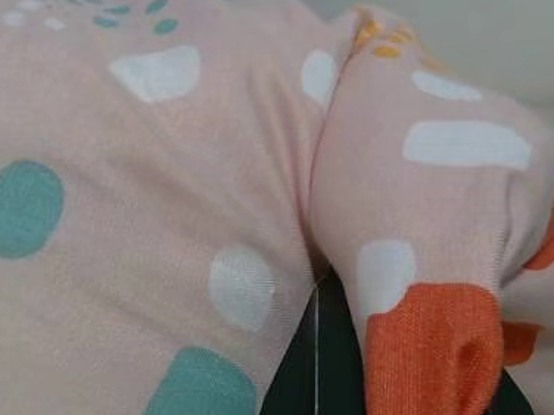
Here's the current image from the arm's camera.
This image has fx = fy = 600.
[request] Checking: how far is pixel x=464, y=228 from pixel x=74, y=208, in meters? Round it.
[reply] Roughly 0.06m.
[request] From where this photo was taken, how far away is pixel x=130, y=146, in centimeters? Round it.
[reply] Looks like 11cm.
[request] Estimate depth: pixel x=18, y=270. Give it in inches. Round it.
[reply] About 4in.
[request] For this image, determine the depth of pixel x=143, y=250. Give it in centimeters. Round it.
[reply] Approximately 10cm.
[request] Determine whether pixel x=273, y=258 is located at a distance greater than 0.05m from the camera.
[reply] yes
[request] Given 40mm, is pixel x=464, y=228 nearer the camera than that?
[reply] no
